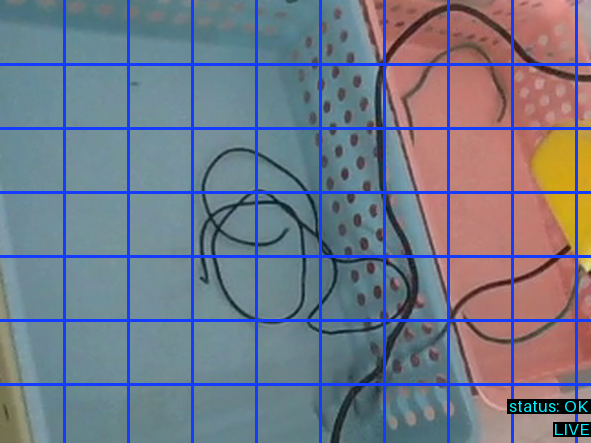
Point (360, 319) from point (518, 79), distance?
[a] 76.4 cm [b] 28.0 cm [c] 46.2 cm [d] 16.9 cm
[b] 28.0 cm
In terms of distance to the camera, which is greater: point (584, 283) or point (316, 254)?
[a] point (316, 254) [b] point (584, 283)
[b] point (584, 283)
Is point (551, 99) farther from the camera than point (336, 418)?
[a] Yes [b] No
[a] Yes
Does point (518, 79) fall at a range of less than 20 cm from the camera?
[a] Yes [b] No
[b] No
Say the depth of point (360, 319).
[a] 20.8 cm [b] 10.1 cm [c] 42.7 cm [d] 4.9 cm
[c] 42.7 cm
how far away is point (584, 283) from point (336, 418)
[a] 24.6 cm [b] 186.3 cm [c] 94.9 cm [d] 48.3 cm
[a] 24.6 cm
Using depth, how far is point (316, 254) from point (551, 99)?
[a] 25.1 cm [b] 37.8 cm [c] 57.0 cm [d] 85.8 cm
[a] 25.1 cm
